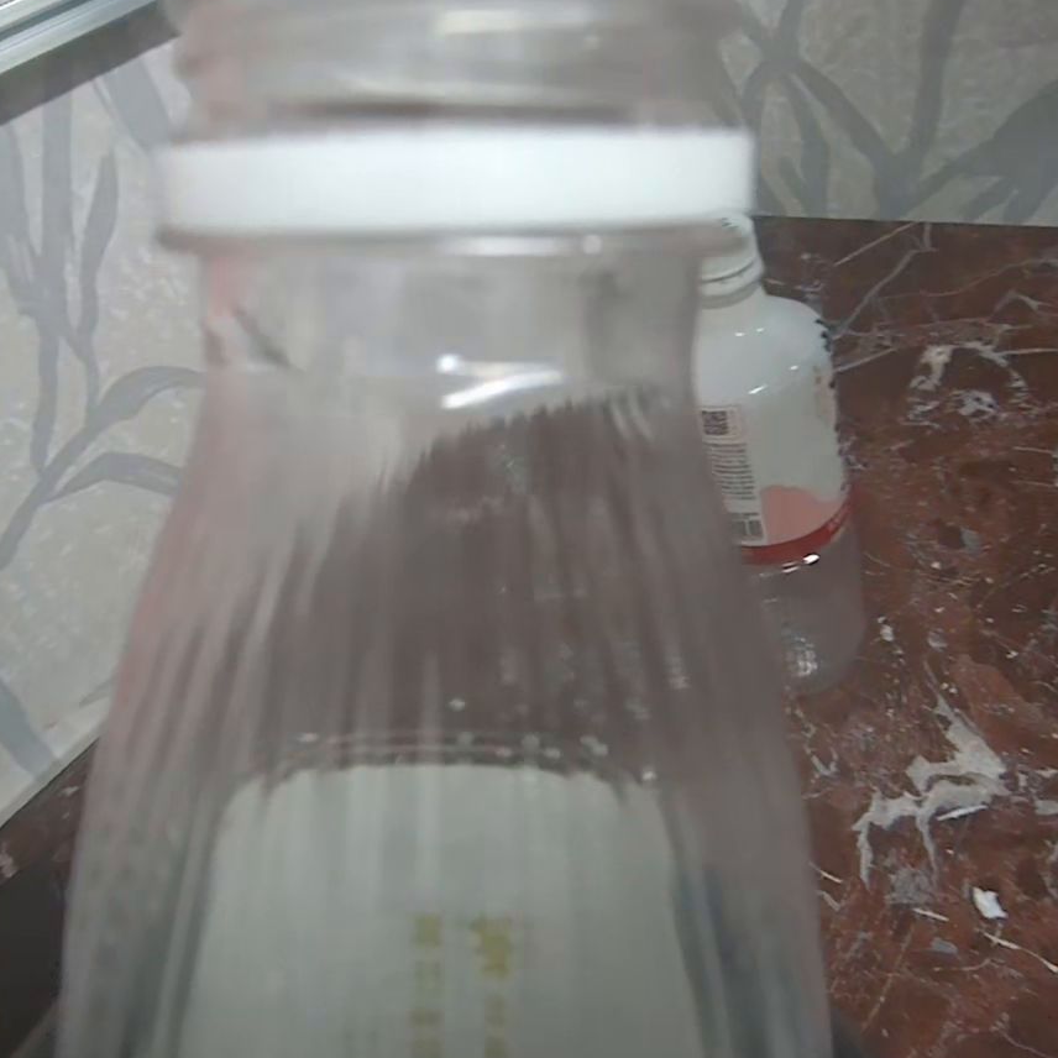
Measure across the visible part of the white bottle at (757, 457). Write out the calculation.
Actual size ≈ 5.3 cm
Endpoints: (712, 465), (838, 443)
Apparent size = √((838 − 712)² + (465 − 443)²) = 128 px
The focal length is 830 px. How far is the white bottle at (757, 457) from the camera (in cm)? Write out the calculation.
Distance from the camera = focal length × actual size ÷ apparent size = 830 × 5.3 ÷ 128 = 34.4 cm
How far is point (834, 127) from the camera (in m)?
0.80
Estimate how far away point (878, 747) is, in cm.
38.9
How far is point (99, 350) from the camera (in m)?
0.58
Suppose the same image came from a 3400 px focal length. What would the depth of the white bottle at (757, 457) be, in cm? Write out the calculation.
Distance from the camera = focal length × actual size ÷ apparent size = 3400 × 5.3 ÷ 128 = 140.8 cm
